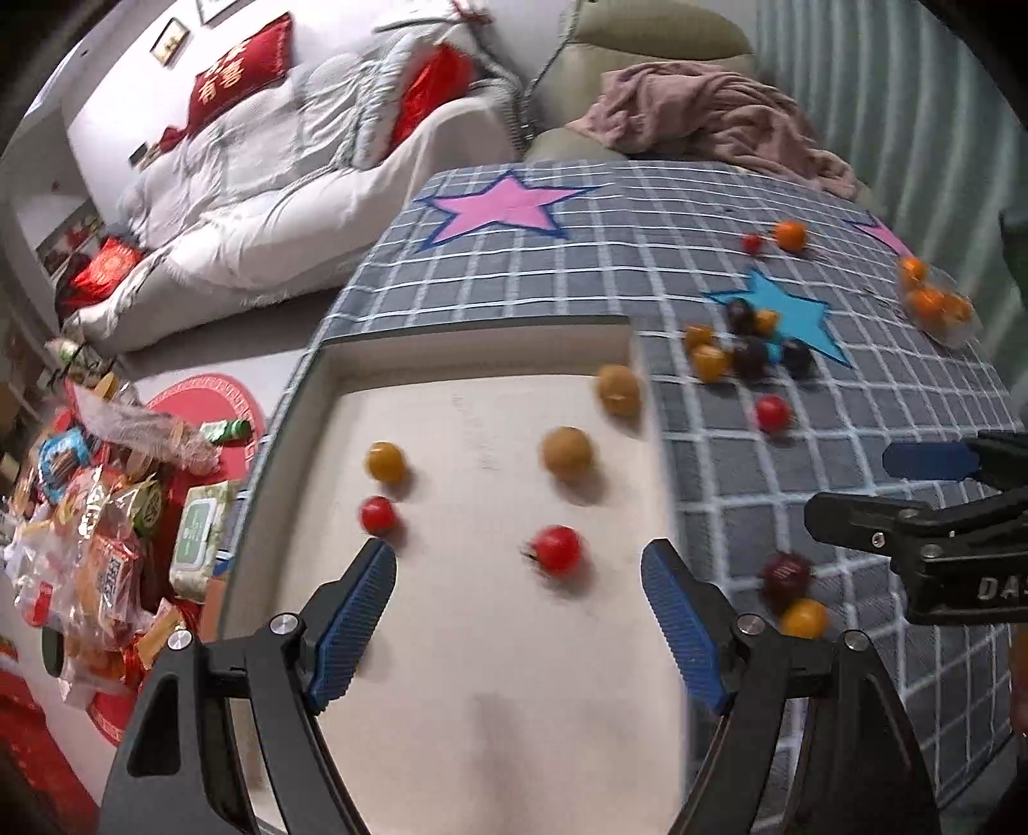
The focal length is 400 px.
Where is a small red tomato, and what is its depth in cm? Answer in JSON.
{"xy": [378, 514], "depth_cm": 18.0}
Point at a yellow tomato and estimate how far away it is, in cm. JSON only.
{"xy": [386, 461], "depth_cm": 19.9}
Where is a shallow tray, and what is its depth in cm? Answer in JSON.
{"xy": [335, 360], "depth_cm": 24.9}
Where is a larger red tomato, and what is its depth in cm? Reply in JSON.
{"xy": [558, 548], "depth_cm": 15.9}
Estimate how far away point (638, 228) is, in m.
0.343
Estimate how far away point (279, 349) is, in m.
1.200
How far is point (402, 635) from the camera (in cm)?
16.1
